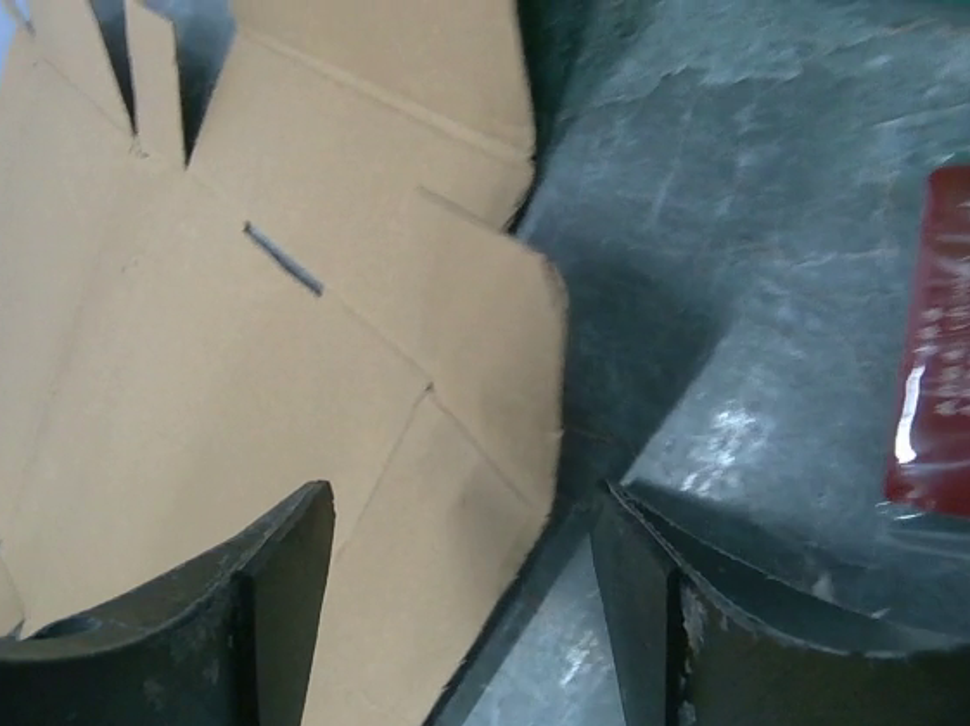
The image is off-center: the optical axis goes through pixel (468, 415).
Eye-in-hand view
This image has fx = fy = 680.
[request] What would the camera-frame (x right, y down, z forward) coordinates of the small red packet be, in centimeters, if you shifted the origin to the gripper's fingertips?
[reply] (8.3, -1.1, -3.9)
